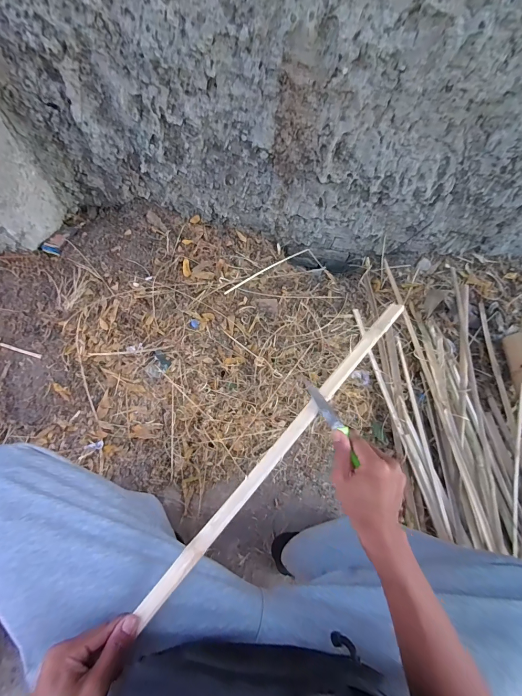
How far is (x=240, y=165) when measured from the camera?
788mm

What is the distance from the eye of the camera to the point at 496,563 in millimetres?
443

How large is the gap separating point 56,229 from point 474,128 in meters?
1.09

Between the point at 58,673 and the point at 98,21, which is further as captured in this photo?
the point at 98,21

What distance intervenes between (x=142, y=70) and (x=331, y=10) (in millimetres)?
370

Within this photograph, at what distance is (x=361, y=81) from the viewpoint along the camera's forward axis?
1.965 feet

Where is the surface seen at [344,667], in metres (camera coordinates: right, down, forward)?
(0.076, 0.290, 0.284)

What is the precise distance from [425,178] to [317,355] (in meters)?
0.51

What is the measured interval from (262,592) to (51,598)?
256 mm

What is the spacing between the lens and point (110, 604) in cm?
36.8

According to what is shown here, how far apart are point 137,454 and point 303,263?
2.600 ft

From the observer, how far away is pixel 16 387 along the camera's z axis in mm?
815

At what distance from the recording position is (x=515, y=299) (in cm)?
91.5

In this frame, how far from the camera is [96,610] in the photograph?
36.4cm

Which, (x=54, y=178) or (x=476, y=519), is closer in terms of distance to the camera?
(x=476, y=519)

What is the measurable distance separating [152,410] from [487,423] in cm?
85.6

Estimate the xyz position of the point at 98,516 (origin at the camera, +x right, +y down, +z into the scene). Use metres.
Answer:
(-0.209, 0.217, 0.403)

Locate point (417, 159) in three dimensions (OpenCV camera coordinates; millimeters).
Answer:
(364, -439, 729)

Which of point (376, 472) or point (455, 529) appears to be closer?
point (376, 472)

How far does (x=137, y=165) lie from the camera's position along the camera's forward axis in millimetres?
812

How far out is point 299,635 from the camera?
39.8 centimetres

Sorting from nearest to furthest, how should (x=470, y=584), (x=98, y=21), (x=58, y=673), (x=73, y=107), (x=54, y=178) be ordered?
(x=58, y=673)
(x=470, y=584)
(x=98, y=21)
(x=73, y=107)
(x=54, y=178)

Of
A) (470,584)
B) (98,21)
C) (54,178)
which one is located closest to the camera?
(470,584)
